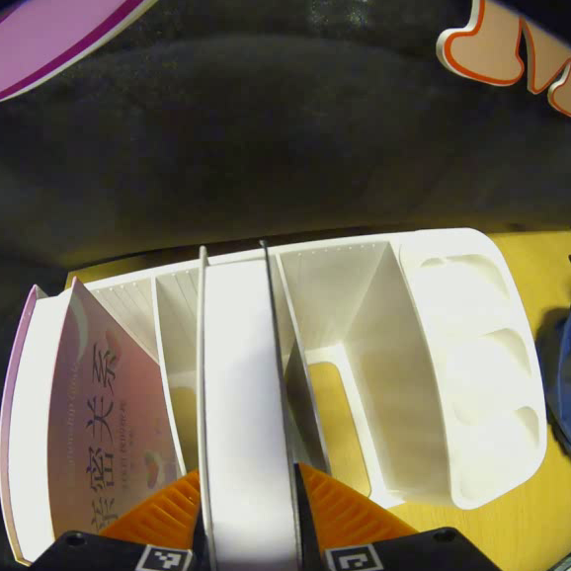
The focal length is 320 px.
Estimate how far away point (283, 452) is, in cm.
10.8
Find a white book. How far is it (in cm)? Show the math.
Location: (241, 413)
Edges: (199, 431), (286, 424)
Span in the image = sqrt((286 - 199)^2 + (431 - 424)^2) = 87 px
True span: about 3.3 cm
Distance from the camera = focal length * true span / span in the image = 320 * 3.3 / 87 = 12.1 cm
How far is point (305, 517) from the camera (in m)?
0.09
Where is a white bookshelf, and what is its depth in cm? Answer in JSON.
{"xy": [464, 363], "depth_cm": 20.4}
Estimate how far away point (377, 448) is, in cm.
30.7
